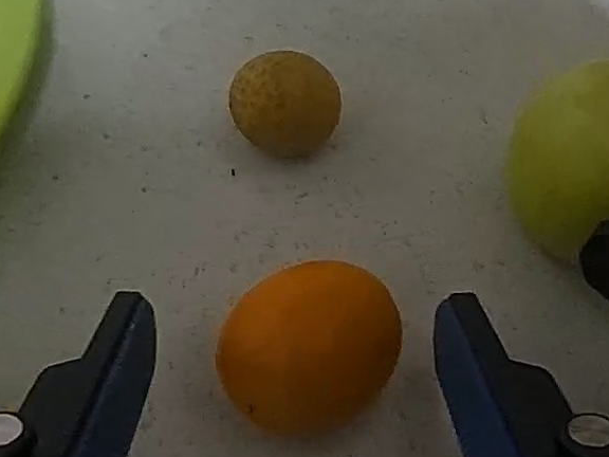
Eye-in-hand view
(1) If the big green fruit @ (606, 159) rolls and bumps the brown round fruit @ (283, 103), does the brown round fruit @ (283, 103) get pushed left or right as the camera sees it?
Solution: Left
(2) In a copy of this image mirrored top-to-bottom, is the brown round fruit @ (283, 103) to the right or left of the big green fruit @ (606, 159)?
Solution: Left
